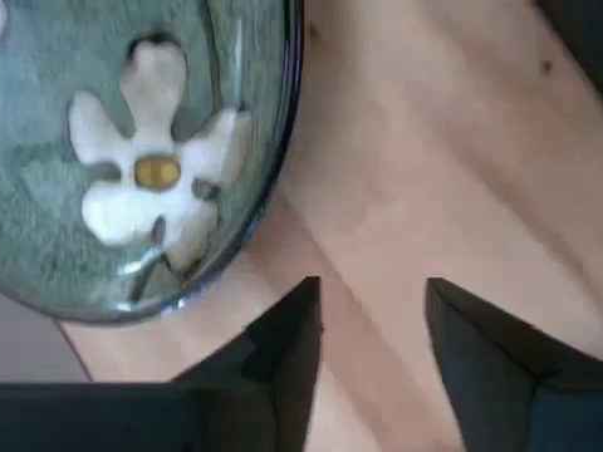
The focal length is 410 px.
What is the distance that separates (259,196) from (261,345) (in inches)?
2.92

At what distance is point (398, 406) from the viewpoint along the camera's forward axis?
14.8 cm

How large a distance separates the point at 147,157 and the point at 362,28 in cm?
8.9

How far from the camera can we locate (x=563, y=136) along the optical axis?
107mm

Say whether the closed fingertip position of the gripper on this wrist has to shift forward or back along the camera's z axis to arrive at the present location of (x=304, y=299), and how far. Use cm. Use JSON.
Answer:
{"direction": "back", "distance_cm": 1.9}

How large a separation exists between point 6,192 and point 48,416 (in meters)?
0.186

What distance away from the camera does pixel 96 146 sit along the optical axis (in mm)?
165

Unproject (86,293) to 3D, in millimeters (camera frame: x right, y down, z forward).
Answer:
(-88, 28, 174)

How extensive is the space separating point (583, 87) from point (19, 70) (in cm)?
20.4

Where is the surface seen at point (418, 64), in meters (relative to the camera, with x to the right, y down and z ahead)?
(0.035, -0.048, 0.119)

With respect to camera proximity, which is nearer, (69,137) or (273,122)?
(273,122)

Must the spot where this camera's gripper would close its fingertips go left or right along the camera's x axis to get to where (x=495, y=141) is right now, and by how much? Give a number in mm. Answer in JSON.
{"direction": "right", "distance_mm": 36}

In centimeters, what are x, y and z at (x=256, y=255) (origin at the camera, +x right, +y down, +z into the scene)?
(-1.7, 1.1, 15.9)

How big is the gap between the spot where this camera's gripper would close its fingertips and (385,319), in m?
0.039

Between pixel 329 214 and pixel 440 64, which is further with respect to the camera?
pixel 329 214

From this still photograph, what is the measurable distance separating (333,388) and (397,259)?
6.1 cm

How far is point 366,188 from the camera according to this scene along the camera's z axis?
0.441 ft

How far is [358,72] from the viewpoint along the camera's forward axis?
0.415ft

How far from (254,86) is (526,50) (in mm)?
80

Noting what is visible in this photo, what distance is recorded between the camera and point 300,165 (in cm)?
14.3

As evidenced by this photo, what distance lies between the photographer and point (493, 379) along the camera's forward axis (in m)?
0.068

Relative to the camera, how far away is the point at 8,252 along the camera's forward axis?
0.185m

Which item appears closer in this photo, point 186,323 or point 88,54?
point 88,54

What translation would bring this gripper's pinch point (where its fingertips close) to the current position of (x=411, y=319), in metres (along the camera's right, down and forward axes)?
(0.018, 0.014, 0.031)

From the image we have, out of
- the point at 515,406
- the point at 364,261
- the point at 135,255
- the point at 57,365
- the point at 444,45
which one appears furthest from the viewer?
the point at 57,365

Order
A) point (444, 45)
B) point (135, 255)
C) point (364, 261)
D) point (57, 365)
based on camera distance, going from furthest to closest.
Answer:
1. point (57, 365)
2. point (135, 255)
3. point (364, 261)
4. point (444, 45)

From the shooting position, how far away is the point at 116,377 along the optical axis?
8.36 inches
